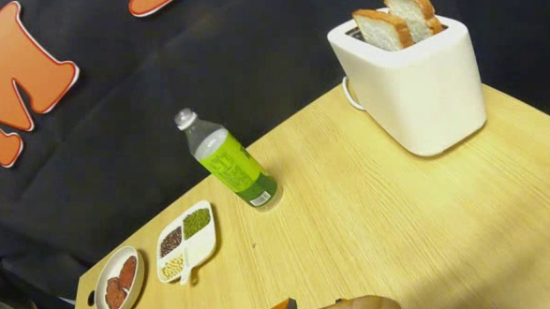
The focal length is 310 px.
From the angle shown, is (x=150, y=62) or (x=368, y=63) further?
(x=150, y=62)

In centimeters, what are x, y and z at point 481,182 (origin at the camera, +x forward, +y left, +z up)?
(27.6, -22.7, -3.2)

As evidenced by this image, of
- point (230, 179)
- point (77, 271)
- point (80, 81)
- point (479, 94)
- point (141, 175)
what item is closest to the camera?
point (479, 94)

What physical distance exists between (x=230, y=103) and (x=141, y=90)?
192mm

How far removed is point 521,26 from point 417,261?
1.974ft

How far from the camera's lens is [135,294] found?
0.500m

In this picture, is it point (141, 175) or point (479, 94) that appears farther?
point (141, 175)

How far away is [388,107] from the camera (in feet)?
1.077

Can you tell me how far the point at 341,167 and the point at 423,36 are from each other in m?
0.242

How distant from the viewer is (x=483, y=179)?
27.7 cm

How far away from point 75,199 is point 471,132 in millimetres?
858

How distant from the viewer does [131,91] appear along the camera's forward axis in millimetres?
562

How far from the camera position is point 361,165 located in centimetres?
41.6

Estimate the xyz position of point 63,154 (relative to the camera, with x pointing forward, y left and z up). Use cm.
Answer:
(58.6, 50.5, 0.8)

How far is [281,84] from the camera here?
634mm

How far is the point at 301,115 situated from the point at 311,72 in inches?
4.51

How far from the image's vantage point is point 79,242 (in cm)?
73.3

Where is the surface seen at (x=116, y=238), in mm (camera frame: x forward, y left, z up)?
(761, 469, -264)

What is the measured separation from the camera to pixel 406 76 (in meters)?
0.264

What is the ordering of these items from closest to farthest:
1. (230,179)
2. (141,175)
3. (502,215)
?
(502,215)
(230,179)
(141,175)

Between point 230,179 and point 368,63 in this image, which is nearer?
point 368,63

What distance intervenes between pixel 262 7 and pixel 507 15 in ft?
1.713

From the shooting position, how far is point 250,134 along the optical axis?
68.5 centimetres
